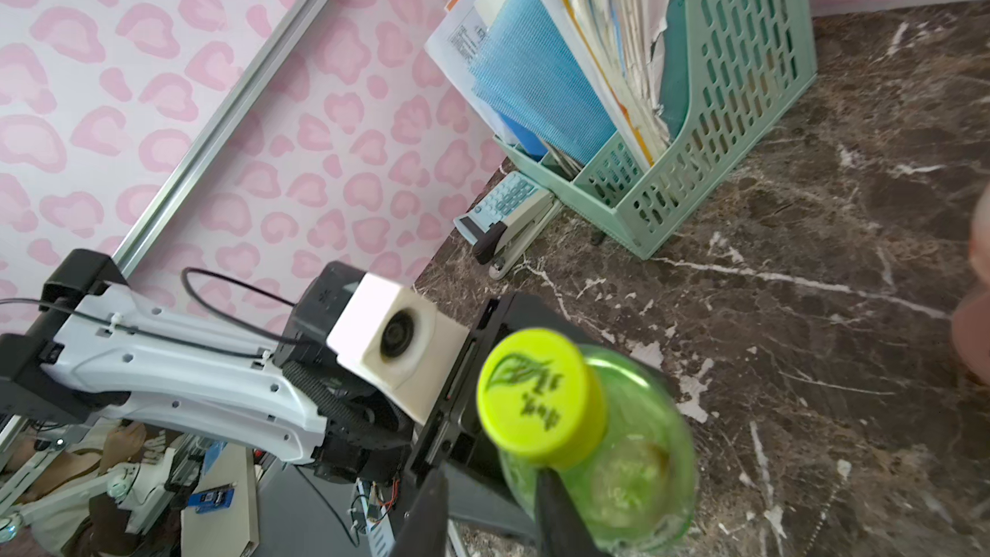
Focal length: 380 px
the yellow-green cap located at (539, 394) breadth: 2.9 centimetres
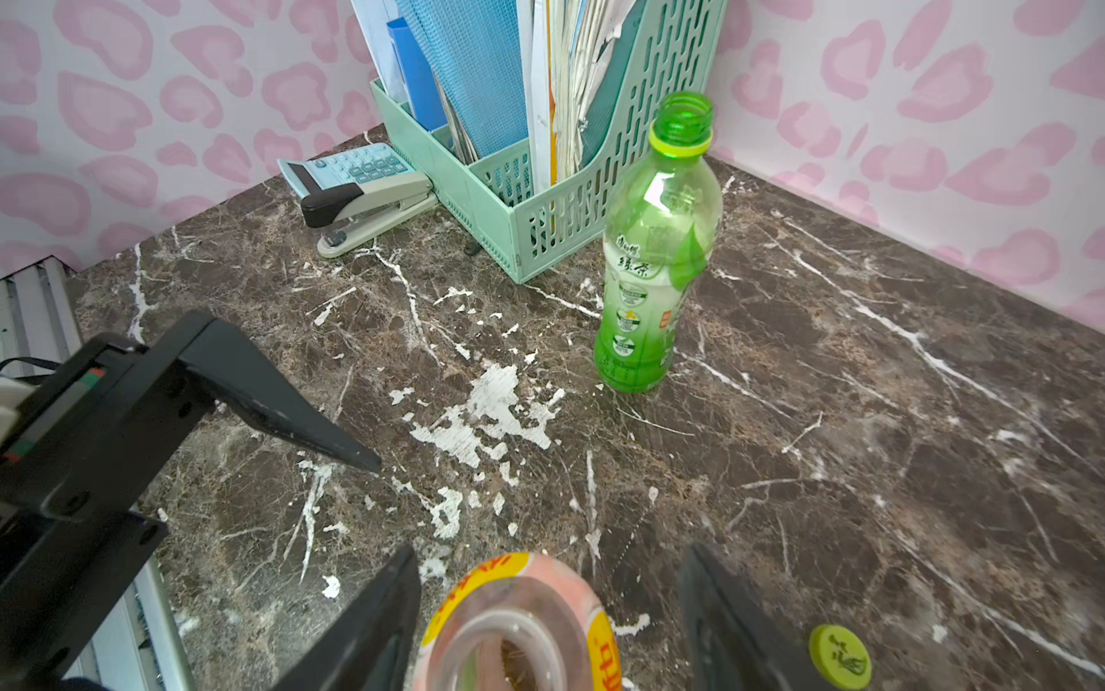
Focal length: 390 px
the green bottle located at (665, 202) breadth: 6.1 centimetres
